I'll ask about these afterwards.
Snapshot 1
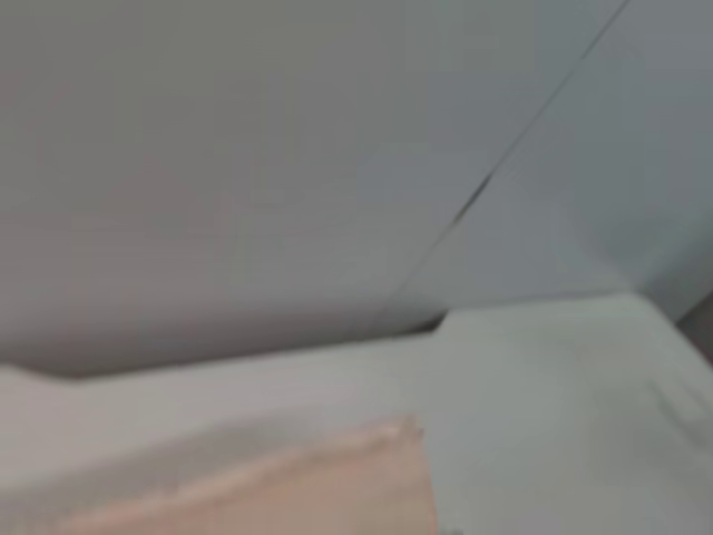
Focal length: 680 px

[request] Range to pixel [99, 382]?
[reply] around 14.9 in
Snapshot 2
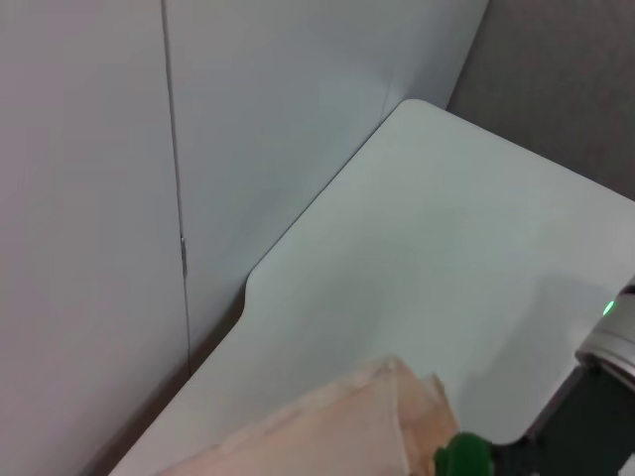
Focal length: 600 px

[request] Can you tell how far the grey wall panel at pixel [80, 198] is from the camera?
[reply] around 12.7 in
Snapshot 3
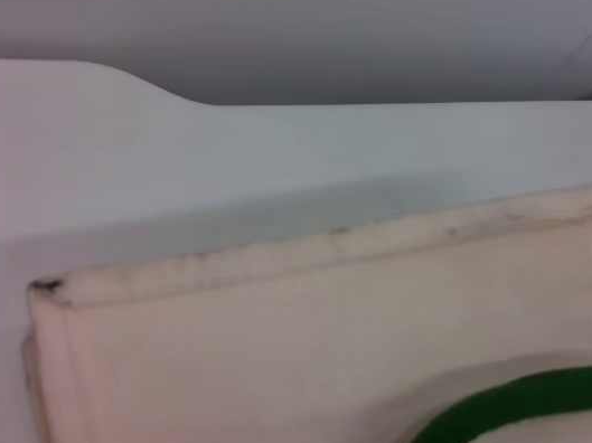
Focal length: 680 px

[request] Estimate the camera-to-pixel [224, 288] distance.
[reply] around 8.9 in
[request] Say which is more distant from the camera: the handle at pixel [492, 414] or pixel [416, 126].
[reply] pixel [416, 126]
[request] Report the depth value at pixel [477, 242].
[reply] around 10.1 in
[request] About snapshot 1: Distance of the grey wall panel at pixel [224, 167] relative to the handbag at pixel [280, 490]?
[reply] around 6.1 in
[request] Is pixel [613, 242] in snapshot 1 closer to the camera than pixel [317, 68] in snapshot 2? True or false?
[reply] false
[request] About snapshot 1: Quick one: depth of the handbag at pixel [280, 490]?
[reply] around 12.2 in
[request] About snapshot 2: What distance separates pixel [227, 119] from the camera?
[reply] around 16.5 in
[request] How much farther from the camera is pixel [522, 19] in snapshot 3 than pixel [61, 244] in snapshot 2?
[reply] 2.2 in
